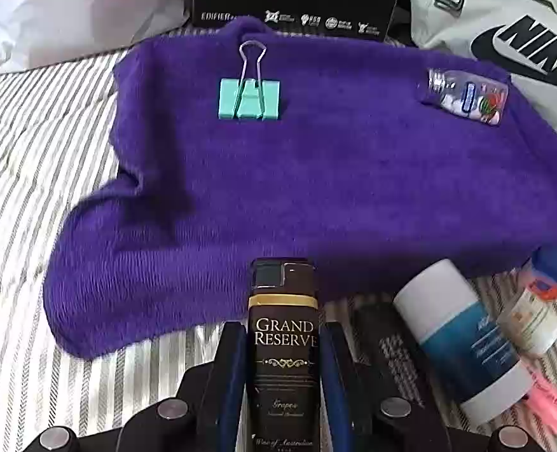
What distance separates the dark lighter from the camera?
11 centimeters
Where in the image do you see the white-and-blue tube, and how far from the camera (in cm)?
x=461, y=339, 15 centimeters
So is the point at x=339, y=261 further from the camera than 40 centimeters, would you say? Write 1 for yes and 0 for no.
0
